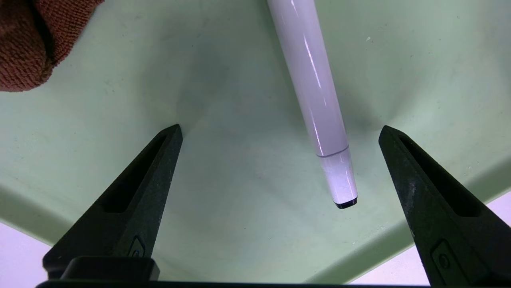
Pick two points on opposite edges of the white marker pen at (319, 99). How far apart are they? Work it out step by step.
True size ≈ 1.5 cm
Opposite edges: (300, 106), (335, 95)
Apparent size = √((335 − 300)² + (106 − 95)²) = 37 px
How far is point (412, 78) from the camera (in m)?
0.114
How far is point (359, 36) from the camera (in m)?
0.104
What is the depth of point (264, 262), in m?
0.165
